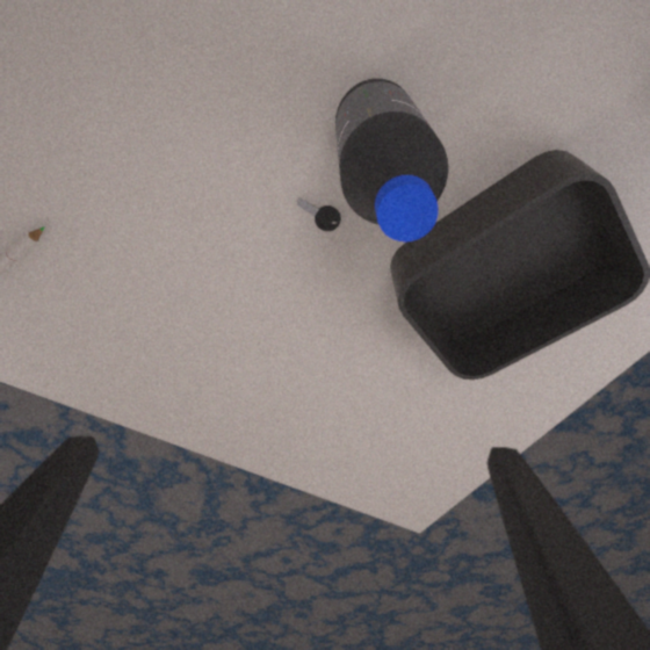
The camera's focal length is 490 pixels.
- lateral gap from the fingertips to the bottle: 40 mm right
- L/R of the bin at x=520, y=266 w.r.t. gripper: right
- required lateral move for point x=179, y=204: left
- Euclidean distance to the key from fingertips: 326 mm
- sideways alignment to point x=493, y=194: 144 mm right
